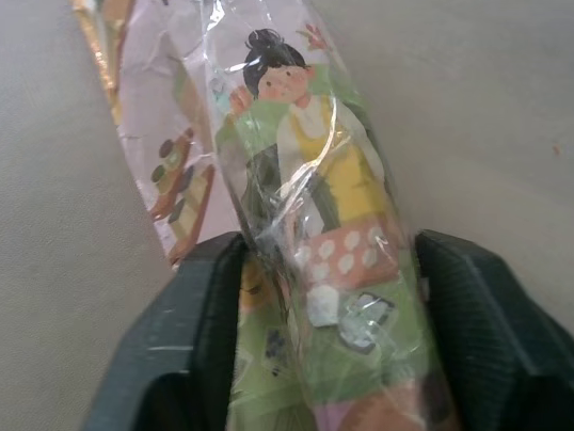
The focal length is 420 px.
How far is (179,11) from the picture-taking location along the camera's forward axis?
0.11m

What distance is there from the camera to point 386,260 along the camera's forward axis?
74mm

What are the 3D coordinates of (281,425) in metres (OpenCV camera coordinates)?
(-0.001, 0.048, 0.093)

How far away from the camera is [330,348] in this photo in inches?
2.78

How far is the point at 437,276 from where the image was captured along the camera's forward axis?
0.280ft

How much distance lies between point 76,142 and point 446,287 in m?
0.12

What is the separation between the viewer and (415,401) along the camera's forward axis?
0.209 feet

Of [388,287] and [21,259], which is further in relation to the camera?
[21,259]

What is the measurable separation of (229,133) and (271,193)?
1.9cm

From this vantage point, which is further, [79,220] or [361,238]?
[79,220]

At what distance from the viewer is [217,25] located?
10.1 cm

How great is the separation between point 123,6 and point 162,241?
0.233 feet

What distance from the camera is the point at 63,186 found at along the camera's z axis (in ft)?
0.43

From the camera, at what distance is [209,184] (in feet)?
0.37

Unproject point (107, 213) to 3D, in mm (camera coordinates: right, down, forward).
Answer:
(-53, 0, 125)

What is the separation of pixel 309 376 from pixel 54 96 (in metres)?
0.13

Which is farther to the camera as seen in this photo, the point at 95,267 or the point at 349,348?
the point at 95,267

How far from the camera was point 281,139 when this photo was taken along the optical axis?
0.09 m

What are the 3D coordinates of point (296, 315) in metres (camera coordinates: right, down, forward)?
(0.002, 0.018, 0.077)

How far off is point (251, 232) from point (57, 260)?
0.07 m

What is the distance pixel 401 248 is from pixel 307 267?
18 millimetres
